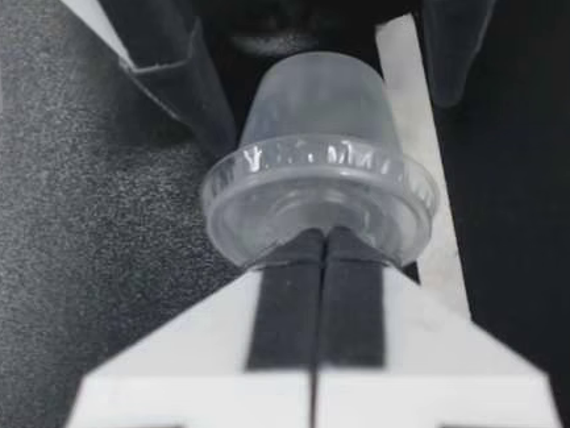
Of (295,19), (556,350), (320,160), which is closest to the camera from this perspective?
(320,160)

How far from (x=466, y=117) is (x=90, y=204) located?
0.092 m

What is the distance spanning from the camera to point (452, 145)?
0.189 metres

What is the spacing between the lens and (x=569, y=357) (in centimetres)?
17.3

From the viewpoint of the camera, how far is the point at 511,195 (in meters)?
0.183

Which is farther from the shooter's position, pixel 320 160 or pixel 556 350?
pixel 556 350

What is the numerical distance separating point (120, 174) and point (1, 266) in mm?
37

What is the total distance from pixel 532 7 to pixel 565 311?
7.0 cm

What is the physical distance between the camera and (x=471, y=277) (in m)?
0.181

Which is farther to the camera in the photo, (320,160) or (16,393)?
(16,393)

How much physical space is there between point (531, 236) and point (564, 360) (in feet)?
0.090

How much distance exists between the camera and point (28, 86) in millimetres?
217

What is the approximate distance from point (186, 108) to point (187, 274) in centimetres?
4.5

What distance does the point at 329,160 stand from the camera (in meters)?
0.125

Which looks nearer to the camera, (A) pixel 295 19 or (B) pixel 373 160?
(B) pixel 373 160

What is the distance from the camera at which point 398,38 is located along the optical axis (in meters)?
0.197

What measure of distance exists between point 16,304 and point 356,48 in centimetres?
10.2

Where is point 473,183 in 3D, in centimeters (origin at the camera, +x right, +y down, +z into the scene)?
(4.2, -0.7, 18.6)

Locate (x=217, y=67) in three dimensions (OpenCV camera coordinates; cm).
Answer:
(-1.6, -3.5, 20.6)

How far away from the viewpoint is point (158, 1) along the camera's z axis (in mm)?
143

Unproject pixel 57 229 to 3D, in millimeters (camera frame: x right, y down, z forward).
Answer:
(-55, 4, 206)

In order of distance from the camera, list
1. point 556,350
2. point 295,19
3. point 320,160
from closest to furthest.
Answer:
point 320,160, point 556,350, point 295,19

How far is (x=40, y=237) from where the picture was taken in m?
0.207
